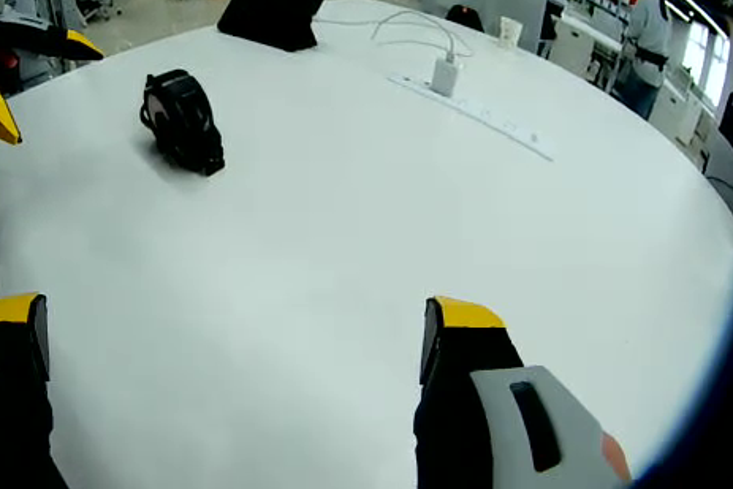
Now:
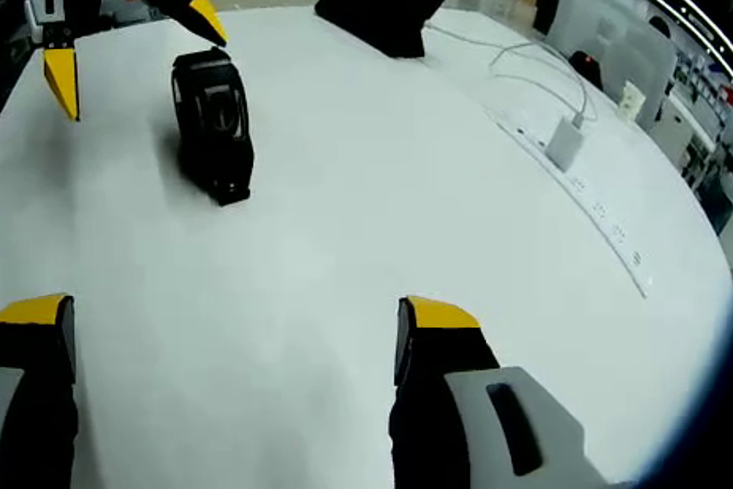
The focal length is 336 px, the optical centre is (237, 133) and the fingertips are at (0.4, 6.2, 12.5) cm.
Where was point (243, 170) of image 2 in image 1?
[218, 148]
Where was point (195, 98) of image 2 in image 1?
[175, 104]
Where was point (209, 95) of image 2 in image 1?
[186, 98]
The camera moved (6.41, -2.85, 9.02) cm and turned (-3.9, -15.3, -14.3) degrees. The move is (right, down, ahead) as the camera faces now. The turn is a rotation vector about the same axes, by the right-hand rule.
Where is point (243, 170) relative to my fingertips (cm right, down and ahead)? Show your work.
In image 1: (218, 148)
Lens distortion: small
Without the rotation = (218, 148) rotated by (3.9, 15.3, 14.3) degrees = (308, 131)
Disparity in x = 308 - 243 = 65 px
Pixels from centre = 308 - 237 = 71 px
Depth = (focal length * move right - pixels from centre * move ahead) / disparity = (336 * 6.41 - 71 * 9.02) / 65 = (2153.76 - 640.42) / 65 = 1513.34 / 65 = 23.3 cm
Right of the camera = (x - centre x) * depth / focal length = (243 - 237) * 23.3 / 336 = 0.4 cm
Down from the camera = (y - centre y) * depth / focal length = (170 - 133) * 23.3 / 336 = 2.6 cm
Offset = (right, down, depth) - fingertips = (0.4, 2.6, 23.3) - (0.4, 6.2, 12.5) = (0.0, -3.6, 10.8) cm
Between the fingers? no
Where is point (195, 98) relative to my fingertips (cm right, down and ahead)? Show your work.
In image 1: (175, 104)
Lens distortion: small
Without the rotation = (175, 104) rotated by (3.9, 15.3, 14.3) degrees = (276, 78)
Disparity in x = 276 - 195 = 81 px
Pixels from centre = 276 - 237 = 39 px
Depth = (focal length * move right - pixels from centre * move ahead) / disparity = (336 * 6.41 - 39 * 9.02) / 81 = (2153.76 - 351.78) / 81 = 1801.98 / 81 = 22.2 cm
Right of the camera = (x - centre x) * depth / focal length = (195 - 237) * 22.2 / 336 = -2.8 cm
Down from the camera = (y - centre y) * depth / focal length = (98 - 133) * 22.2 / 336 = -2.3 cm
Offset = (right, down, depth) - fingertips = (-2.8, -2.3, 22.2) - (0.4, 6.2, 12.5) = (-3.2, -8.5, 9.7) cm
Between the fingers? no
